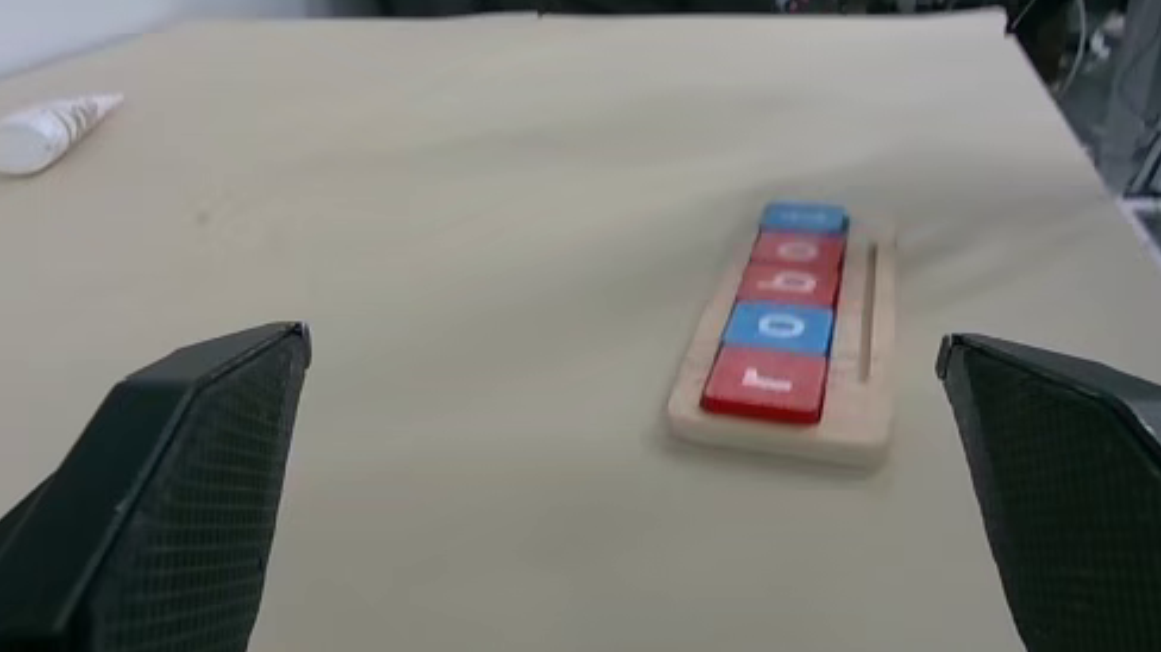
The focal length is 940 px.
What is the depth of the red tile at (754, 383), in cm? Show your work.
Actual size ~ 3.1 cm
Opposite edges: (709, 378), (825, 392)
Size in the image = sqrt((825 - 709)**2 + (392 - 378)**2) = 117 px
Depth = focal length * actual size / size in the image = 940 * 3.1 / 117 = 24.9 cm
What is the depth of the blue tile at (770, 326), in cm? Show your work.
Actual size ~ 3.1 cm
Opposite edges: (728, 322), (832, 334)
Size in the image = sqrt((832 - 728)**2 + (334 - 322)**2) = 105 px
Depth = focal length * actual size / size in the image = 940 * 3.1 / 105 = 27.8 cm
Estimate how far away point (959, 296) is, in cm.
31.2
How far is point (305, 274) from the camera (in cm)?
35.5
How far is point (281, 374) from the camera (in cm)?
9.3
